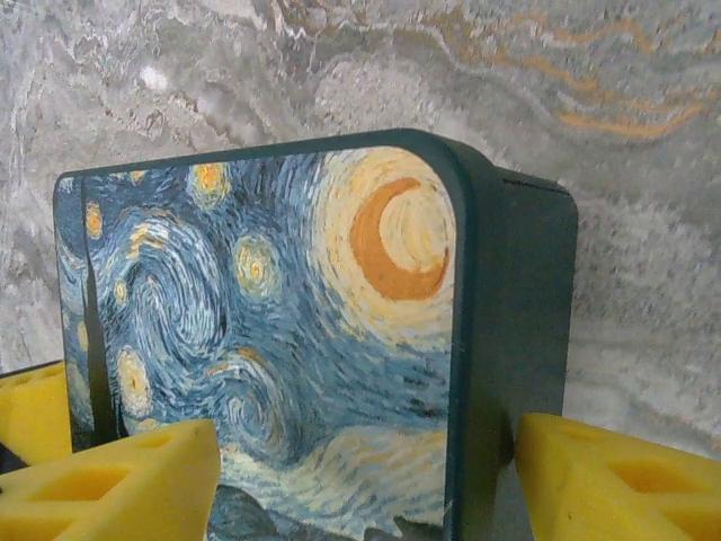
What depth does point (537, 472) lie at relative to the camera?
83mm

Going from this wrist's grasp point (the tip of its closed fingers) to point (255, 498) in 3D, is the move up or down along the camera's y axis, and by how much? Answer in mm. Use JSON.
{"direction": "down", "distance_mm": 18}

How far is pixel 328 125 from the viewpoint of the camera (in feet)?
0.583

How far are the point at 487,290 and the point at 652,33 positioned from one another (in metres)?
0.091

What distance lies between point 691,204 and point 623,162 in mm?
19

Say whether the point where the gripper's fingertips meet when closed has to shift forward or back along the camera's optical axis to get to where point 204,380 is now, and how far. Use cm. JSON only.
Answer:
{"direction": "forward", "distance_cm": 1.9}

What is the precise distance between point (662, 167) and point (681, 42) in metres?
0.030

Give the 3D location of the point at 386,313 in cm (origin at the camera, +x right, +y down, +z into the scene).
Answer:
(0.4, 0.7, 7.4)

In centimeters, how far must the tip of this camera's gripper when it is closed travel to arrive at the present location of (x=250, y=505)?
3.7

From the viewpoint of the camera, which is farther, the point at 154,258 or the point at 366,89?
the point at 366,89

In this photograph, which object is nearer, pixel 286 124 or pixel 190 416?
pixel 190 416

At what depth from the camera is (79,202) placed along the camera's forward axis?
0.150 metres

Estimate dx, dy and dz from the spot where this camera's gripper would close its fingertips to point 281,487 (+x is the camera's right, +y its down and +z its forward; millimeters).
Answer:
(-19, 12, 3)

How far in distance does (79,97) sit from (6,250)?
263mm

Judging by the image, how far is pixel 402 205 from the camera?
0.071 m

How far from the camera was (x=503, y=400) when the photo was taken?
83mm

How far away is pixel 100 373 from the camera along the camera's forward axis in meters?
0.154

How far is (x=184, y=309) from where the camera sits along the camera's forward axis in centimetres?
11.4

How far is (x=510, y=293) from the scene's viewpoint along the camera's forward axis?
0.084 meters

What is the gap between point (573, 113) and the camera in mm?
122

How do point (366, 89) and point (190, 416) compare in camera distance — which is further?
point (366, 89)

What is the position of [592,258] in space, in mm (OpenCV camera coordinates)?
(64, -3, 122)

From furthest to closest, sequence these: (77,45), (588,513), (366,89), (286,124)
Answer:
(77,45), (286,124), (366,89), (588,513)

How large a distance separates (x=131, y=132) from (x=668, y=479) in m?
0.314

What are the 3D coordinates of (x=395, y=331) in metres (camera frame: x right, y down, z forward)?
(0.006, 0.010, 0.074)

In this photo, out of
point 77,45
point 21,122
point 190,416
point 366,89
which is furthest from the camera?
point 21,122

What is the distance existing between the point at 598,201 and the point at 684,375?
5.0 centimetres
